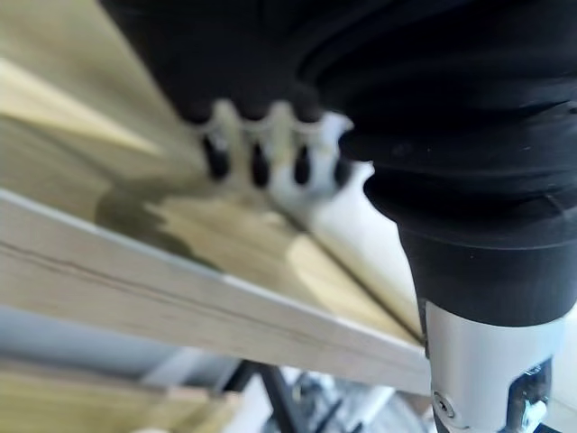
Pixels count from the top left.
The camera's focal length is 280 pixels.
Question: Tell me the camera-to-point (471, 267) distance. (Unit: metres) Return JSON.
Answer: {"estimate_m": 0.084}

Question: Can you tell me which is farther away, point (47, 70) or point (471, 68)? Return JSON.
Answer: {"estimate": "point (47, 70)"}

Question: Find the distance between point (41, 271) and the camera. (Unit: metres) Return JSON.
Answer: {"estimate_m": 0.093}

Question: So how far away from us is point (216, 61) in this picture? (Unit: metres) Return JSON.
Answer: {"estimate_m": 0.077}

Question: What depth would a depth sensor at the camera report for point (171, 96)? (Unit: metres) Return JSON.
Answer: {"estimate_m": 0.095}

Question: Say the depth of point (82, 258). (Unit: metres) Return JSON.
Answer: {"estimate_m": 0.095}

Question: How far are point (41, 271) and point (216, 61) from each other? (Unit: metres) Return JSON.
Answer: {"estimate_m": 0.087}

